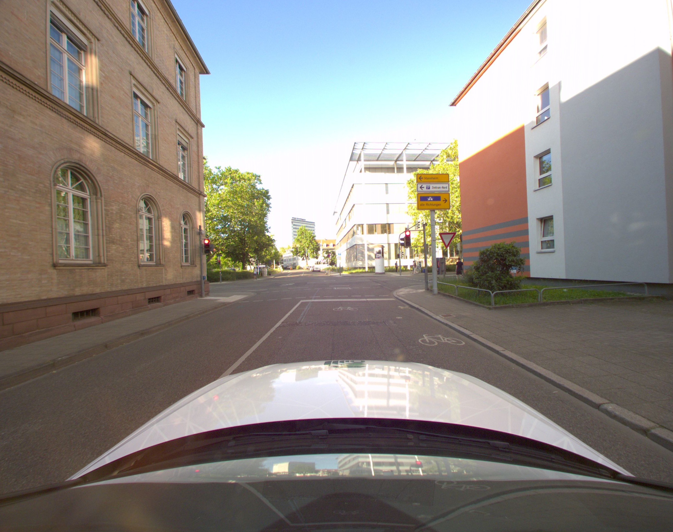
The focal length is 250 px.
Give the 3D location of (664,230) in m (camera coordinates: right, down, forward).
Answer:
(9.27, -0.97, 7.23)

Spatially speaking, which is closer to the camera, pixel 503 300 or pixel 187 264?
pixel 503 300

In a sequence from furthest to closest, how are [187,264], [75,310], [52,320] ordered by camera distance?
[187,264], [75,310], [52,320]

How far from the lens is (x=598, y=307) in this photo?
670 centimetres

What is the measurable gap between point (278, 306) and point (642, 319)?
33.3 feet

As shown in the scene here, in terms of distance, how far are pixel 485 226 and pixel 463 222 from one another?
89.2 inches

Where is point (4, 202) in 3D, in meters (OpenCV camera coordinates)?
(-7.18, -1.30, 5.36)

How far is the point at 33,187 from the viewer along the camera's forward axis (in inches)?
234

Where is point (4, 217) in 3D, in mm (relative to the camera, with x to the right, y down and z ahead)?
(-7149, -987, 5350)

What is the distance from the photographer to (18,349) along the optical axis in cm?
529

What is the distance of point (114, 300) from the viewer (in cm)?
811

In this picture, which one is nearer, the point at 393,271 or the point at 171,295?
the point at 171,295

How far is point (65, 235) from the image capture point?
276 inches

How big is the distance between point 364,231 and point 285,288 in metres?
27.5

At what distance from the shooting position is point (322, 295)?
1308cm

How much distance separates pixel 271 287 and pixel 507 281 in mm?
16043

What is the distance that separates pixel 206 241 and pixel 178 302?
370 cm

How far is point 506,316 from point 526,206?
26.3 ft

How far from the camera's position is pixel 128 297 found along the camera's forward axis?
8.66 metres

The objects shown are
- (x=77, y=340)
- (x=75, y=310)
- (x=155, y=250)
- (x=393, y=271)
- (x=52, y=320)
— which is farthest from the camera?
(x=393, y=271)

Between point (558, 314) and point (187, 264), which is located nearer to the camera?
point (558, 314)

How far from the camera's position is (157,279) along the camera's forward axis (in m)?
10.5

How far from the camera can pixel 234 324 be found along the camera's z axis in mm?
7337
